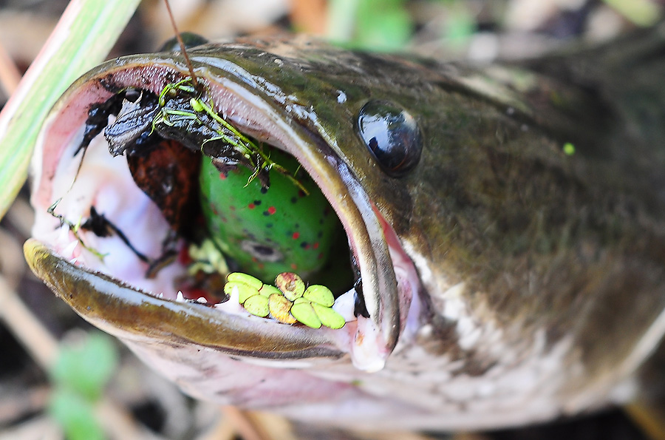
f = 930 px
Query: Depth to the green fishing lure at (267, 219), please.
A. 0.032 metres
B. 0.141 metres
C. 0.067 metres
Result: B
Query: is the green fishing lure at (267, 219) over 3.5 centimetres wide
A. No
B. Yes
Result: A
